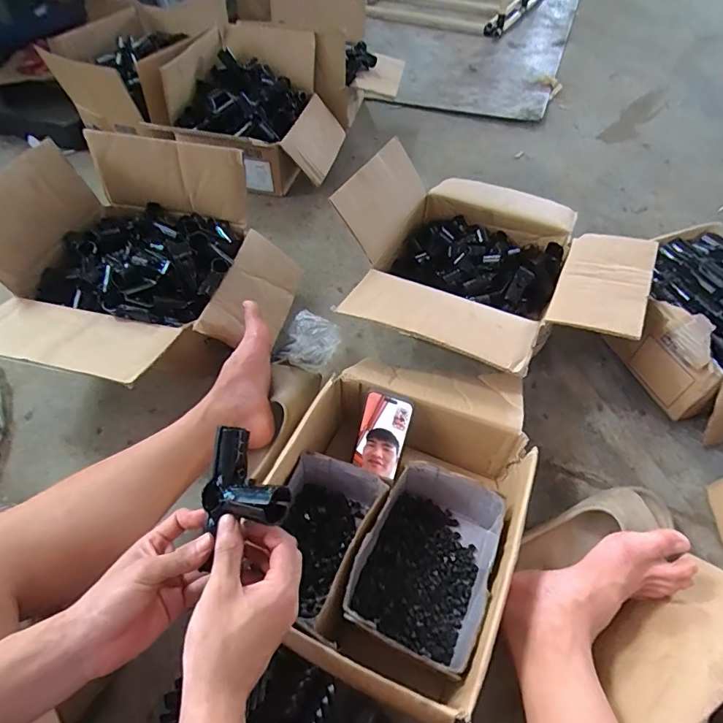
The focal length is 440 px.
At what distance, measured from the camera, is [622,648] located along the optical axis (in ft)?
1.648

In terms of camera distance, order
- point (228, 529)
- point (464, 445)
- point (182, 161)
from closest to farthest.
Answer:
point (228, 529) < point (464, 445) < point (182, 161)

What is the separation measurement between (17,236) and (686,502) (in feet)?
3.873

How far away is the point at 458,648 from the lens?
1.771 ft

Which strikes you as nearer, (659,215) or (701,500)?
(701,500)

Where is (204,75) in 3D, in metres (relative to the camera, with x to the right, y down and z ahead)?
(-0.393, -0.717, 1.112)

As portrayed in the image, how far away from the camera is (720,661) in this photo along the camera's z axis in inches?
17.48

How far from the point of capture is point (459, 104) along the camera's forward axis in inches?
57.61

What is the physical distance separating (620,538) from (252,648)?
16.81 inches

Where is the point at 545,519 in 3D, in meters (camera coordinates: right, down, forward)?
(0.268, 0.230, 0.646)

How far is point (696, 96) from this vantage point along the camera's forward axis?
1.522 m

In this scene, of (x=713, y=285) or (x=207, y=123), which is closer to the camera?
(x=713, y=285)

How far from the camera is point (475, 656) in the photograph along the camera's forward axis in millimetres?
450

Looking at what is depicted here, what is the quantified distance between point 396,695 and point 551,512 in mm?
348

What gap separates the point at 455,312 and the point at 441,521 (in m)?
0.316

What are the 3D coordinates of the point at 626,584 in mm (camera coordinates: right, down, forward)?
(297, 250, 496)

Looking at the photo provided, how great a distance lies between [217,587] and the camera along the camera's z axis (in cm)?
34.6

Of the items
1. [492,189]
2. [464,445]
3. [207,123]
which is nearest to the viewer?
[464,445]

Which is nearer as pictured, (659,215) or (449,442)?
(449,442)

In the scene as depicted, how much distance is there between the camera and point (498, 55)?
69.67 inches

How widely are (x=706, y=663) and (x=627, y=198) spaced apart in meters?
1.094

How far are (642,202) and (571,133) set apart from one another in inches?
14.74

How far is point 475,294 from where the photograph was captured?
0.841 meters
